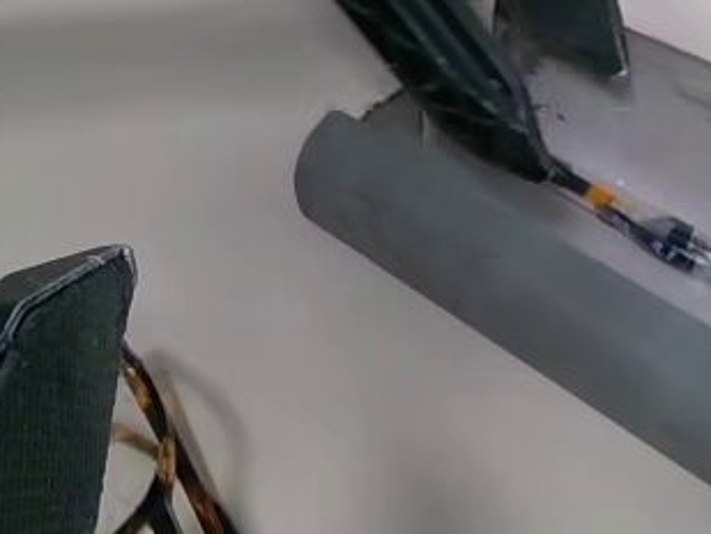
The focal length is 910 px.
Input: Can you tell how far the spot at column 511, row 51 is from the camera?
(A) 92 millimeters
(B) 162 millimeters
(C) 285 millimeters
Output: C
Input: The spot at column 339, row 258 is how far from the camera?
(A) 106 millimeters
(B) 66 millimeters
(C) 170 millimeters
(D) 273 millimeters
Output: D
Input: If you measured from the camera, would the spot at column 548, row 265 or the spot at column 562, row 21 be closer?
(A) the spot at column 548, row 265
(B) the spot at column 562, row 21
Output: A
